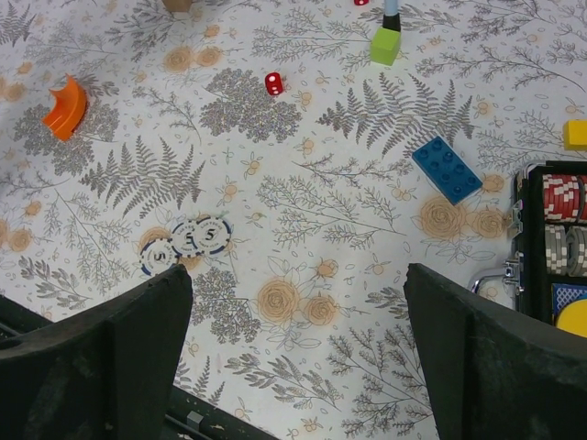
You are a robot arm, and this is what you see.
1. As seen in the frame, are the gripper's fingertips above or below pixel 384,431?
Above
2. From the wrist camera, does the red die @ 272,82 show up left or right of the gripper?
left
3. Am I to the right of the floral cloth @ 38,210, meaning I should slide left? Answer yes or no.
Yes
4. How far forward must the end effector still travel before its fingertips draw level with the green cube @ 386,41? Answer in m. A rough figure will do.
0.33
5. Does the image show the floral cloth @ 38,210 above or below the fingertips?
Above
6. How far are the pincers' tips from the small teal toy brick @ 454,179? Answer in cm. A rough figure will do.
27
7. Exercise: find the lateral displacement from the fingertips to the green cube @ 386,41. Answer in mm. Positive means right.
90
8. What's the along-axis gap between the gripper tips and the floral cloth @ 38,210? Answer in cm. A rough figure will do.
23
